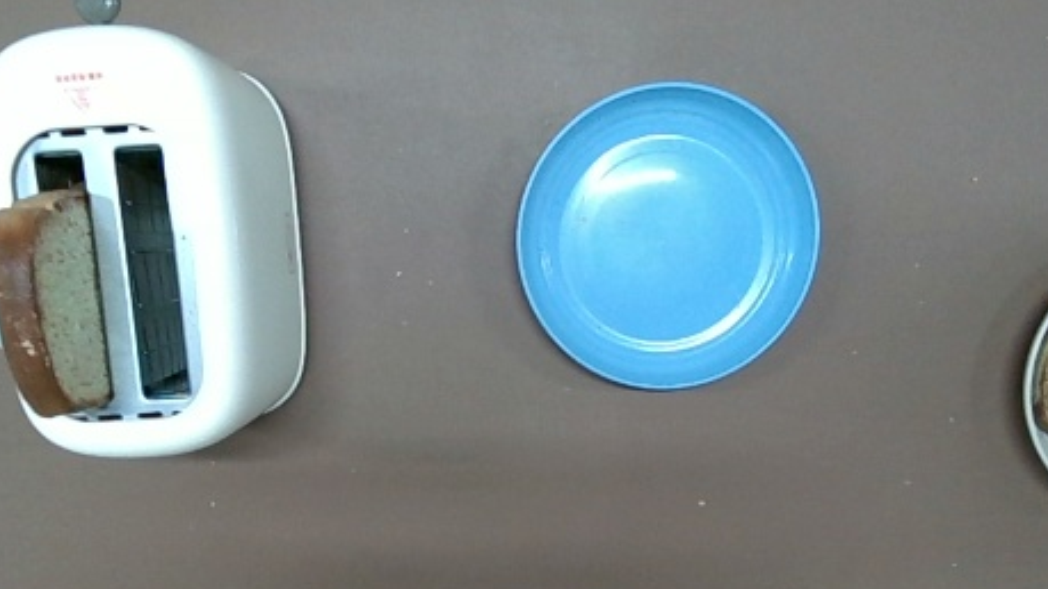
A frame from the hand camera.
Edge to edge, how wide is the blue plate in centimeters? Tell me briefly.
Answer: About 19.7 cm, judging by the image.
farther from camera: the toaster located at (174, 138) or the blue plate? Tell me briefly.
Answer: The blue plate is further away.
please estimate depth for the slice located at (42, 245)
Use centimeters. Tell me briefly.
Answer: Roughly 39.7 cm.
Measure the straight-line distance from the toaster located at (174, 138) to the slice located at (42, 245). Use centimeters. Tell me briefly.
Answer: Around 8.8 cm.
